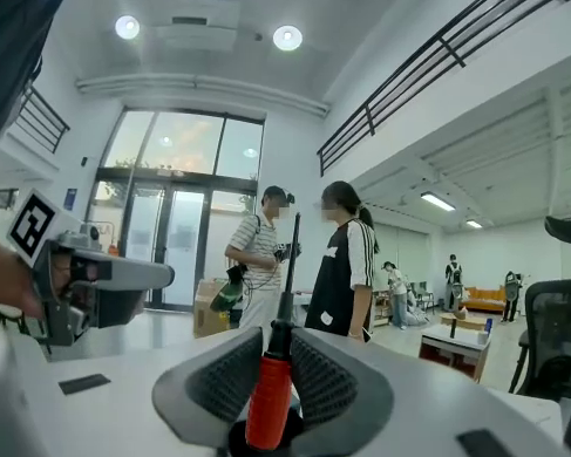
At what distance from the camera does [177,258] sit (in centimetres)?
311.9

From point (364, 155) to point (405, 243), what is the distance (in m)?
3.536

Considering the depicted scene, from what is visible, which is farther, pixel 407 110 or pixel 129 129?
pixel 129 129

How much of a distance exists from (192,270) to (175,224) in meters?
0.986

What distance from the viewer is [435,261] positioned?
4718 mm

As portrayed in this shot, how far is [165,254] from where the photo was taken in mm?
3046

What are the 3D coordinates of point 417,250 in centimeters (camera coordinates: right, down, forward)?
(404.0, 61.9, 468.4)

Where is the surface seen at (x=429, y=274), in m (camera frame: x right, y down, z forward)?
(4.688, 1.441, 4.749)

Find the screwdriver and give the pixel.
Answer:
(269, 393)

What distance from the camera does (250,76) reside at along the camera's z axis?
11.298 ft

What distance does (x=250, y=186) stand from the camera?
3.650m

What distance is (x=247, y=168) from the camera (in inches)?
147.56

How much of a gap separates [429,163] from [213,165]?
12.838 feet

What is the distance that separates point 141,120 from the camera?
10.213 ft

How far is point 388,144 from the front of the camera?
1873 mm

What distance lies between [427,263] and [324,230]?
400.3 centimetres

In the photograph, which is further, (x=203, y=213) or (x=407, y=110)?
(x=203, y=213)
